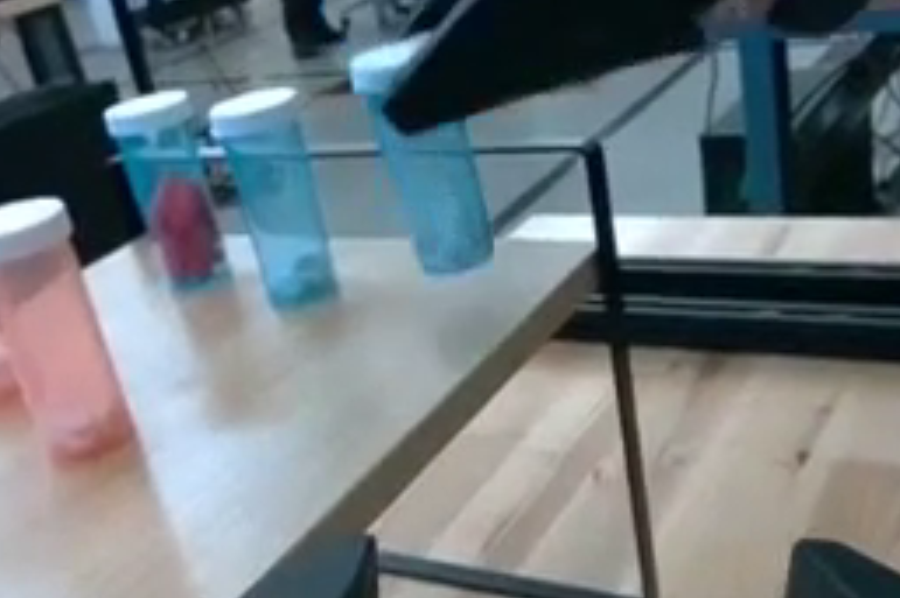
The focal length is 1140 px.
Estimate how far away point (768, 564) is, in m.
0.430
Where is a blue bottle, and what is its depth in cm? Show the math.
Position in the image: (257, 120)
Opposite edges: (248, 91), (317, 297)
Size in pixels = √((317 - 248)² + (297 - 91)²) = 217 px
Physical size ≈ 6.4 cm
Depth = focal length · physical size / size in pixels = 1140 · 6.4 / 217 = 33.6 cm
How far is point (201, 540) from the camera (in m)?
0.240
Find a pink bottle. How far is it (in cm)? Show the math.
Position in the image: (15, 243)
Opposite edges: (1, 207), (84, 455)
Size in pixels = √((84 - 1)² + (455 - 207)²) = 262 px
Physical size ≈ 6.3 cm
Depth = focal length · physical size / size in pixels = 1140 · 6.3 / 262 = 27.4 cm
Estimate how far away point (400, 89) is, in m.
0.251
